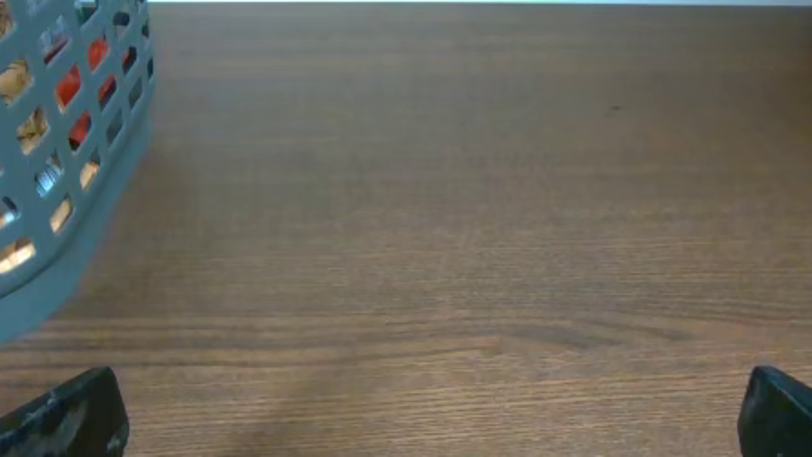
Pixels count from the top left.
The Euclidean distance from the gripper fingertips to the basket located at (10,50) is 22.3 cm.
